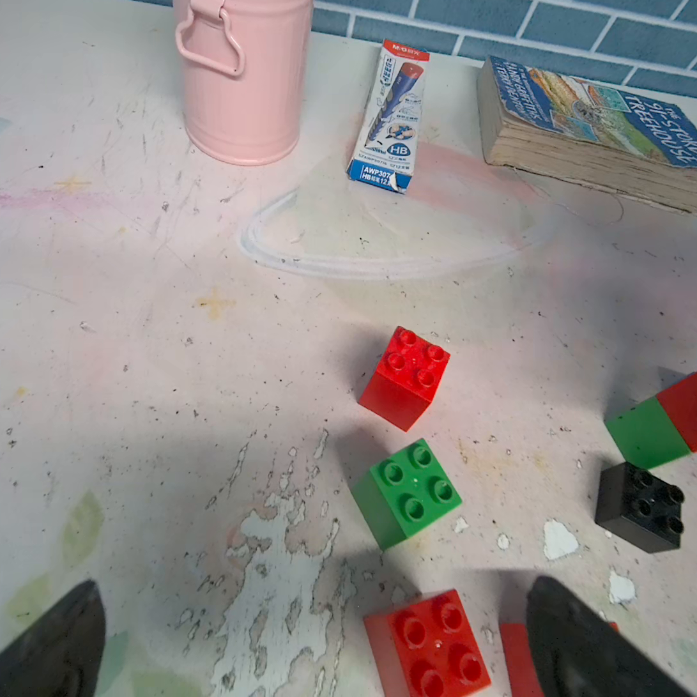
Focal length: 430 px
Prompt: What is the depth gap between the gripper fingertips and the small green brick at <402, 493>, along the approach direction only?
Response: 8.0 centimeters

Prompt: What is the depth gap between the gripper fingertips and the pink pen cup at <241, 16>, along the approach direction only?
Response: 24.7 centimeters

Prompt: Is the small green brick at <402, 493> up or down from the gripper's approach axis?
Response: down

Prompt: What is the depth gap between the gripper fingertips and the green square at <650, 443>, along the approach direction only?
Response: 12.9 centimeters

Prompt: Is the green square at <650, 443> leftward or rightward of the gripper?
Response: right

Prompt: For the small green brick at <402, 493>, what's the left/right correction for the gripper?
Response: right 3.9 centimeters

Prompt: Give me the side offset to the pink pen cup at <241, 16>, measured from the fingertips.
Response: left 4.4 centimeters

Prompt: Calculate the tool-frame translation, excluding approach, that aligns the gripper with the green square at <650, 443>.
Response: right 18.9 centimeters, down 6.9 centimeters

